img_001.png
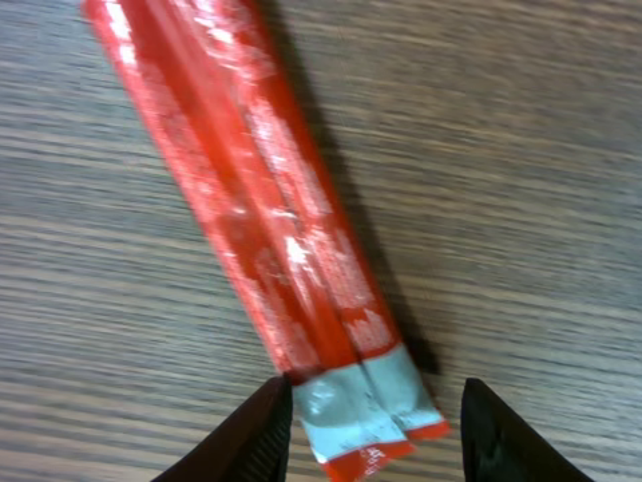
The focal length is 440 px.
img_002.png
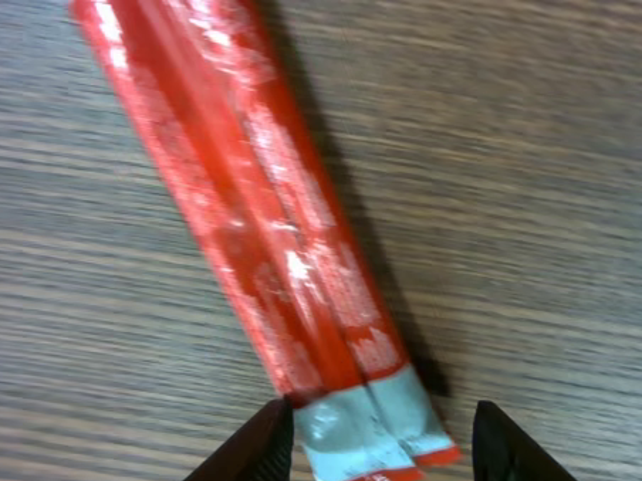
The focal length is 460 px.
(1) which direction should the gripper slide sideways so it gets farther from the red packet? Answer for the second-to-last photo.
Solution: right
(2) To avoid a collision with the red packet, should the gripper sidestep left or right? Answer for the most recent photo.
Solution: right
